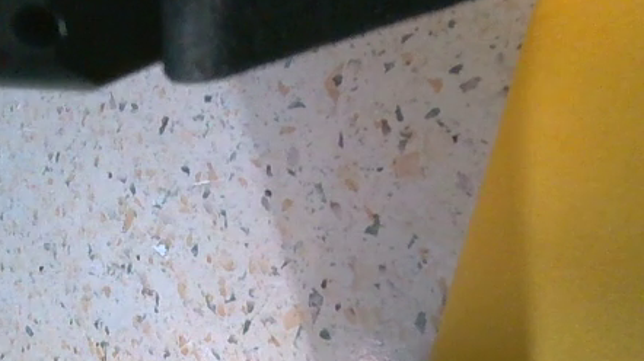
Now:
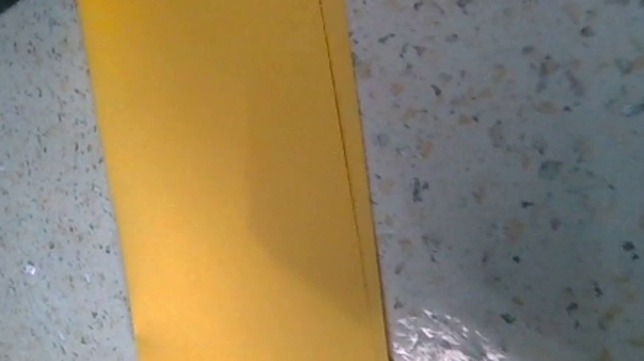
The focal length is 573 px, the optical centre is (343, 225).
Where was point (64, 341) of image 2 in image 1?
out of view
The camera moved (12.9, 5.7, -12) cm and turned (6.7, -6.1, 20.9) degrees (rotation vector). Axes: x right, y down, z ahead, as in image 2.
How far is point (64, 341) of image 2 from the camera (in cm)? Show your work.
Match in image 1: out of view, so can't triangulate
Estimated depth ≈ 23.0 cm
